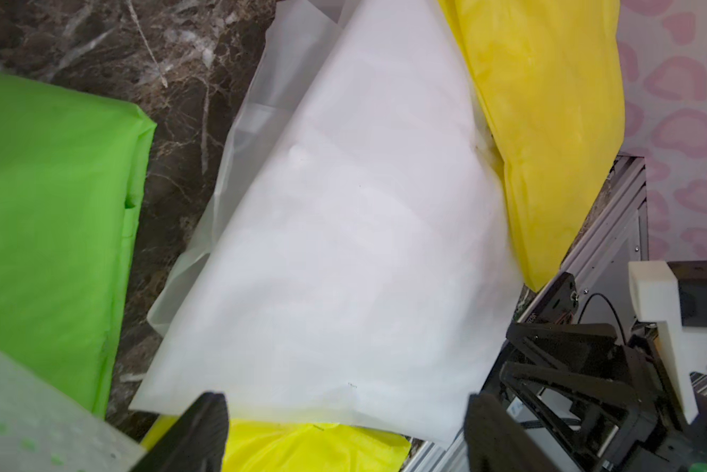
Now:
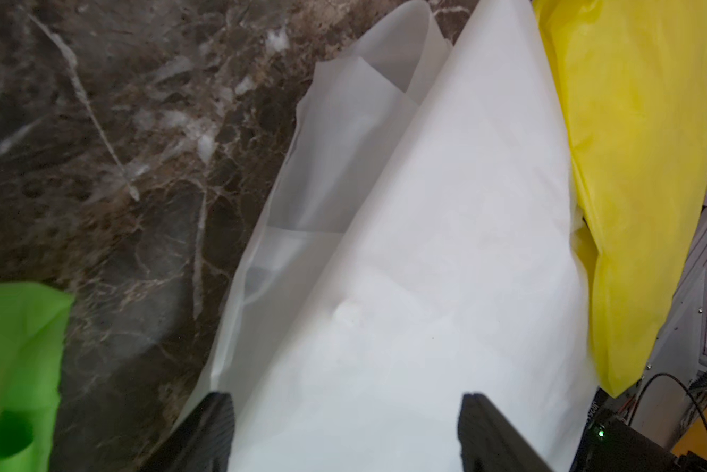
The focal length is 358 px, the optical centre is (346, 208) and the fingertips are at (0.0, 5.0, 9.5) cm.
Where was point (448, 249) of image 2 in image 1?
[368, 128]
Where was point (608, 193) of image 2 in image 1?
[507, 115]
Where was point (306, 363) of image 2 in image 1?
[273, 183]
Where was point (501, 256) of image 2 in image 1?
[410, 141]
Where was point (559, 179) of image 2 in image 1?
[457, 93]
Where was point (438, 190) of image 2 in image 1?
[358, 85]
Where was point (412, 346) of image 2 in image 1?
[345, 191]
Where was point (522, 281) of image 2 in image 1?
[430, 165]
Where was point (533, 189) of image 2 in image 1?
[436, 98]
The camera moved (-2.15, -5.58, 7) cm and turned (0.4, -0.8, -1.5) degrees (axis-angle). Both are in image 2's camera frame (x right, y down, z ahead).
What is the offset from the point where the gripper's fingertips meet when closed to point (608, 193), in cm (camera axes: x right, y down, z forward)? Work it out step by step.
Match in image 1: (507, 115)
Lens distortion: small
Without the rotation = (507, 115) rotated by (-0.4, 0.8, 1.5) degrees = (515, 121)
Parallax in x = 515 - 608 = -93 px
Pixels from centre = 515 - 346 = 169 px
Depth = (focal length * move right - pixels from centre * move ahead) / parallax = (358 * (-2.15) - 169 * 7) / (-93) = (-769.7 - 1183) / (-93) = -1952.7 / (-93) = 21.0 cm
Right of the camera = (x - centre x) * depth / focal length = (608 - 346) * 21.0 / 358 = 15.4 cm
Down from the camera = (y - centre y) * depth / focal length = (193 - 208) * 21.0 / 358 = -0.9 cm
Offset = (right, down, depth) - fingertips = (15.4, -0.9, 21.0) - (0.0, 5.0, 9.5) = (15.4, -5.9, 11.5) cm
Between the fingers? no
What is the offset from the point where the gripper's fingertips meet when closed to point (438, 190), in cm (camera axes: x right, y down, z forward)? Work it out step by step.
Match in image 1: (358, 85)
Lens distortion: small, but non-square pixels can throw off triangulation
Depth ≈ 13.3 cm
Right of the camera = (x - centre x) * depth / focal length = (438 - 346) * 13.3 / 358 = 3.4 cm
Down from the camera = (y - centre y) * depth / focal length = (190 - 208) * 13.3 / 358 = -0.7 cm
Offset = (right, down, depth) - fingertips = (3.4, -0.7, 13.3) - (0.0, 5.0, 9.5) = (3.4, -5.7, 3.8) cm
Between the fingers? no
